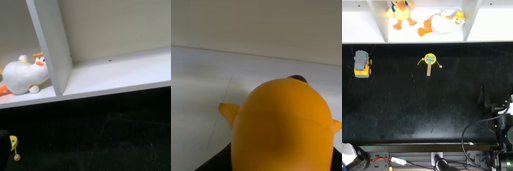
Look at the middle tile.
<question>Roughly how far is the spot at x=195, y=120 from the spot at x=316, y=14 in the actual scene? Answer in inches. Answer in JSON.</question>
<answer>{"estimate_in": 7.5}</answer>
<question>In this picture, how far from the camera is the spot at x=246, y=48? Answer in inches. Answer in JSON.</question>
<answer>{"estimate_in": 9.5}</answer>
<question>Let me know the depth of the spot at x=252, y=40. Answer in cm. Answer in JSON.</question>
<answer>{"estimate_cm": 22.5}</answer>
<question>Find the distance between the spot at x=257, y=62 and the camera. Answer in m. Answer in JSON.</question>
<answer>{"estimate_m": 0.238}</answer>
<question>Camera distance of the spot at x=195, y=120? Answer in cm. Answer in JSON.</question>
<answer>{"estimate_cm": 18.4}</answer>
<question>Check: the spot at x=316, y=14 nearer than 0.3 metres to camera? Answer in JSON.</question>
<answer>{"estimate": true}</answer>
